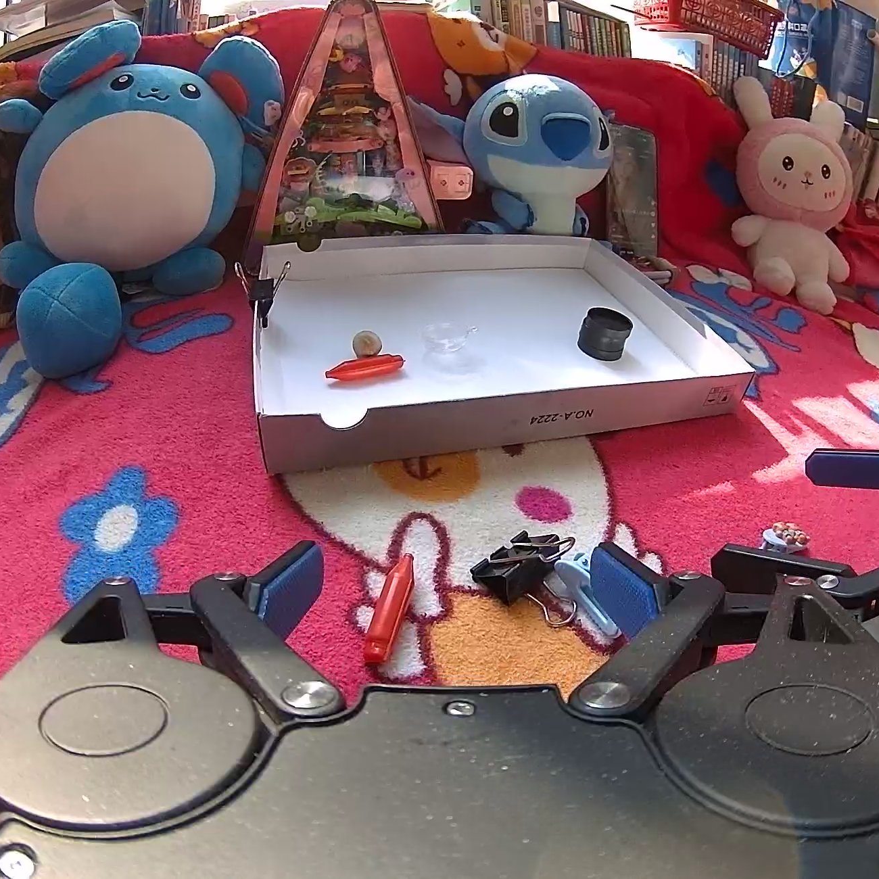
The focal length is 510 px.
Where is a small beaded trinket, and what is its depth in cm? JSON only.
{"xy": [785, 535], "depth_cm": 21.5}
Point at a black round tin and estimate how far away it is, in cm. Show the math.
Location: (604, 332)
Opposite edges: (581, 325), (625, 342)
Span in the image = sqrt((625 - 581)**2 + (342 - 325)**2) = 47 px
True span ~ 3.3 cm
Depth = focal length * true span / span in the image = 510 * 3.3 / 47 = 35.8 cm
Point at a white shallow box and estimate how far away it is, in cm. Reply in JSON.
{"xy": [504, 423], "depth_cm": 24.6}
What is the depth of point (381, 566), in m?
0.20
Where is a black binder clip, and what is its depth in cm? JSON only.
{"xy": [518, 565], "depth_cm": 18.7}
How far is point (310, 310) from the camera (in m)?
0.34
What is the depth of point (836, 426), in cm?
31.4
